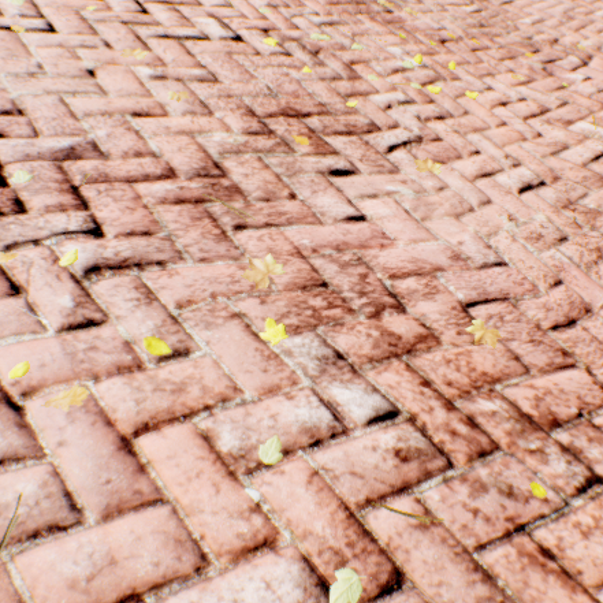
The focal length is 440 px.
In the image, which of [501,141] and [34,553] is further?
[501,141]

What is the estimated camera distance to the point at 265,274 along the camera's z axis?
1659 millimetres

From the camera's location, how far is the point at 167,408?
135cm

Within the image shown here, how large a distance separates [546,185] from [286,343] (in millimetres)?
1705

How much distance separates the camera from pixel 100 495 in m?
1.21

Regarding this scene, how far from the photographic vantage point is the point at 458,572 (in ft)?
3.86

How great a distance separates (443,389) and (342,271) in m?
0.57

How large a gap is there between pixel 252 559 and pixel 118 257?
1075 millimetres

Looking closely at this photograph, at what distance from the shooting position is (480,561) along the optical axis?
3.91 feet

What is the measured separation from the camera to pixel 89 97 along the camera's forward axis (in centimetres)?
216

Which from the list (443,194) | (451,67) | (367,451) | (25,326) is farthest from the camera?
(451,67)

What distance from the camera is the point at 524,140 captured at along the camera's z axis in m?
2.43

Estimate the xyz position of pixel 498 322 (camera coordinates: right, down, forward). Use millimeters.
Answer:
(765, 75, 1639)

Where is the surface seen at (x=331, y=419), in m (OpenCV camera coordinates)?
(0.10, 0.35, 1.37)

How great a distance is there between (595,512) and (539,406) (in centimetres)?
32

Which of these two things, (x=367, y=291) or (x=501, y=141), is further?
(x=501, y=141)

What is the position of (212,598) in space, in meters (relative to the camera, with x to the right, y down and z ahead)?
(-0.20, 0.68, 1.11)

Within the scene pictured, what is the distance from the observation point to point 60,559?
1134 millimetres

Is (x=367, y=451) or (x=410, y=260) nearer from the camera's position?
(x=367, y=451)

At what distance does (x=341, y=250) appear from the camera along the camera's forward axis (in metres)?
1.76

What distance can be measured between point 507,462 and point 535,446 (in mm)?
121

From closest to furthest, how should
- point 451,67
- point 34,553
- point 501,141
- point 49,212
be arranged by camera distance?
point 34,553
point 49,212
point 501,141
point 451,67

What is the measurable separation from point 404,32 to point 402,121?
128cm
